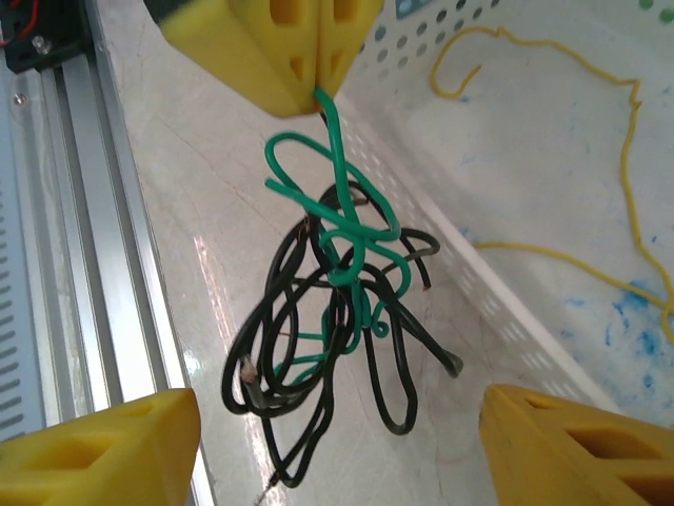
**what is distance of the spot at (178, 210) to the camera
(in millimetres) A rough figure will do.**
276

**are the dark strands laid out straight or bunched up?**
they're bunched up in a loopy tangle.

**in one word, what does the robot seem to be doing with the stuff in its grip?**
lifting

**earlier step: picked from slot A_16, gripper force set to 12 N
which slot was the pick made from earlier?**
slot A_16

**How far is the spot at (178, 210) to the point at (661, 209) (millimetres)? A rough figure will do.**
290

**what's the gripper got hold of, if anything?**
it's holding a green wire with a tangle of black wire hanging with it.

